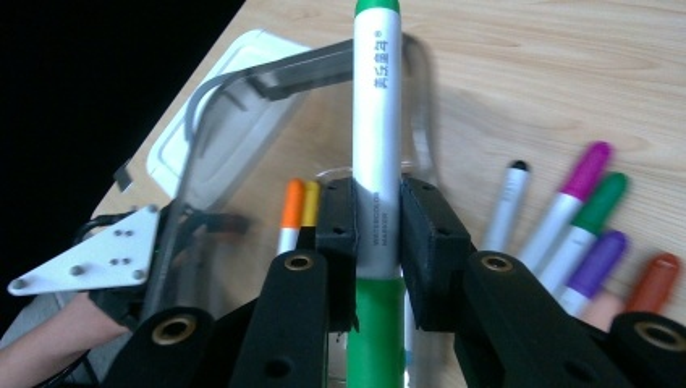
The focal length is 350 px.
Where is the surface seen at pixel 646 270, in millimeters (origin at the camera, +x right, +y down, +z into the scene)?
(179, 46, 205)

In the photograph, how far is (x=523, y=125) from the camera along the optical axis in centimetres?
28.0

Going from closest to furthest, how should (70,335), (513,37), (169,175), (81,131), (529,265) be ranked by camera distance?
(529,265) < (70,335) < (513,37) < (169,175) < (81,131)

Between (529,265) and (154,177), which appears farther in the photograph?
(154,177)

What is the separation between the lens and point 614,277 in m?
0.22

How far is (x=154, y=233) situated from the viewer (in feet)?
0.84

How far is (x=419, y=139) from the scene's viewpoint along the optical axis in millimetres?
169

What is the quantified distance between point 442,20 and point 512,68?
0.10 m

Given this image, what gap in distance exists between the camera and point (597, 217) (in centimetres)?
22.3

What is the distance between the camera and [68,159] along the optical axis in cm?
72.7

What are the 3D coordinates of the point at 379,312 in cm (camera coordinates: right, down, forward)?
(1.0, 3.3, 9.7)

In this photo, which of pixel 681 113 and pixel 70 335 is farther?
pixel 70 335

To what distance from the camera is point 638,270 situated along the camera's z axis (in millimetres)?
216

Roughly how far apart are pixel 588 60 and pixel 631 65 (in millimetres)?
28

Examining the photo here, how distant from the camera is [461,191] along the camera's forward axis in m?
0.28

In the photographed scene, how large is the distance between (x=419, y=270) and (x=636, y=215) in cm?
22.5

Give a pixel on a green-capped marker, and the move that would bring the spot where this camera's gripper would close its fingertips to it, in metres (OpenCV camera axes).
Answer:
[376,122], offset (0.001, -0.026, -0.015)

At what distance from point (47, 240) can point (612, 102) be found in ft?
3.71
